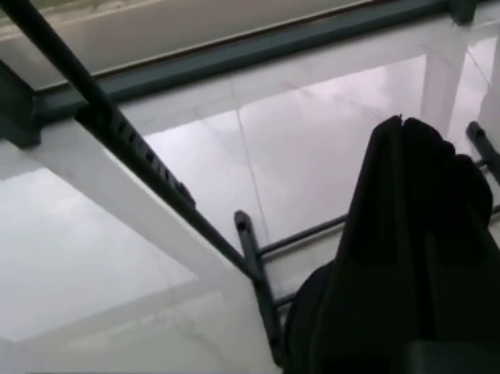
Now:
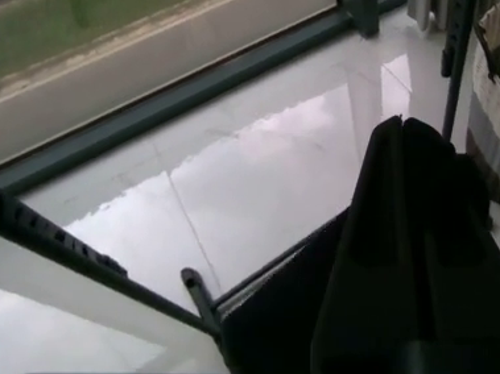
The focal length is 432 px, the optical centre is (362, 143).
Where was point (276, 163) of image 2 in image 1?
[343, 130]
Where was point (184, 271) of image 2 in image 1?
[237, 214]
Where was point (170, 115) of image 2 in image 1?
[252, 60]
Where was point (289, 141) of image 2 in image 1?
[360, 111]
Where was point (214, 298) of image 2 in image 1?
[260, 245]
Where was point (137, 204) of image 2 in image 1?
[205, 139]
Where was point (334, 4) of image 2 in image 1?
out of view
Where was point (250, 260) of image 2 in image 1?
[299, 217]
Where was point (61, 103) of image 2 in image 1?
[156, 28]
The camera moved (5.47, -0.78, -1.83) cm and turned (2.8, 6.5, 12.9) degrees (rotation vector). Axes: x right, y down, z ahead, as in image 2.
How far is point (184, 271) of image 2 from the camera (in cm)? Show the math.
In image 1: (237, 214)
Lens distortion: small
Without the rotation = (237, 214) rotated by (-2.8, -6.5, -12.9) degrees = (203, 272)
Parallax in x = 203 - 184 = 19 px
Pixels from centre = 203 - 362 = -159 px
Depth = (focal length * move right - pixels from centre * move ahead) / parallax = (432 * 5.47 - (-159) * (-1.83)) / 19 = (2363.04 - 290.97) / 19 = 2072.07 / 19 = 109.1 cm
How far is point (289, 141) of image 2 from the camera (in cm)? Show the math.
In image 1: (360, 111)
Lens distortion: small
Without the rotation = (360, 111) rotated by (-2.8, -6.5, -12.9) degrees = (306, 139)
Parallax in x = 306 - 289 = 17 px
Pixels from centre = 306 - 362 = -56 px
Depth = (focal length * move right - pixels from centre * move ahead) / parallax = (432 * 5.47 - (-56) * (-1.83)) / 17 = (2363.04 - 102.48) / 17 = 2260.56 / 17 = 133.0 cm
